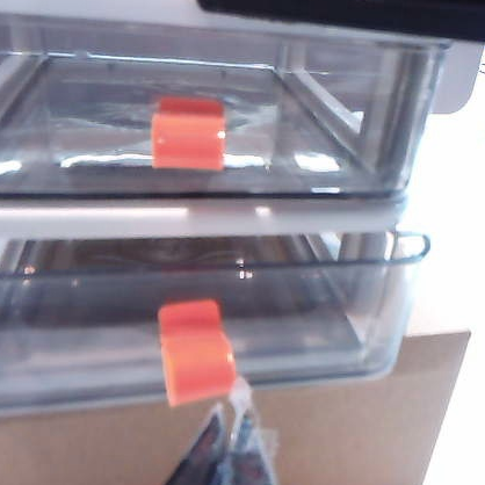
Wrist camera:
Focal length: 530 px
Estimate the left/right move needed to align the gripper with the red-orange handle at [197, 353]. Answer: 1.6 centimeters to the left
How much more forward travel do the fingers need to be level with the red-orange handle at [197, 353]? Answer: 5.3 centimeters
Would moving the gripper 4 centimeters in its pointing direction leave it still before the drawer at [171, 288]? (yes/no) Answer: yes
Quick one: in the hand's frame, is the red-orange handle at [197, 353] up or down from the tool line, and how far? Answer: 2.9 centimeters down
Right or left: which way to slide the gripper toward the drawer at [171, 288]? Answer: left
